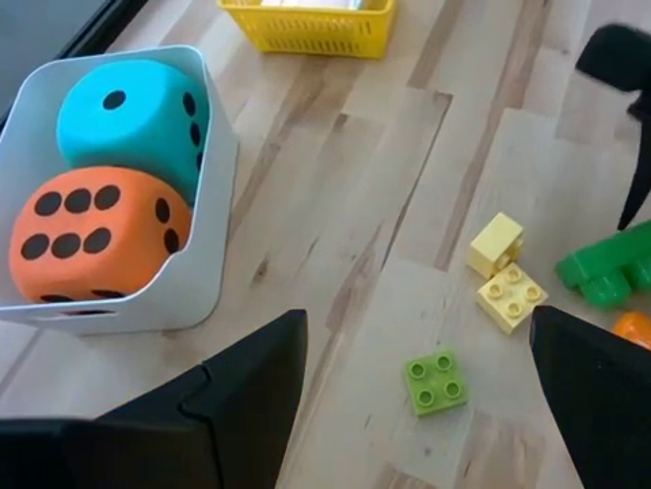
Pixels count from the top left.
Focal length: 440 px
Suppose the photo is turned upside down. Does the green block at x=434, y=379 end up nearer the top than the blue block at x=133, y=121?
Yes.
Project the centers of the green block at x=434, y=379 and the blue block at x=133, y=121 onto the image's horizontal axis. Which end of the resulting interval, right or left, comes from the green block at x=434, y=379?
Right.
From the camera's viewpoint, would 'go left of the green block at x=434, y=379' be a good hint for finding the blue block at x=133, y=121?
Yes.
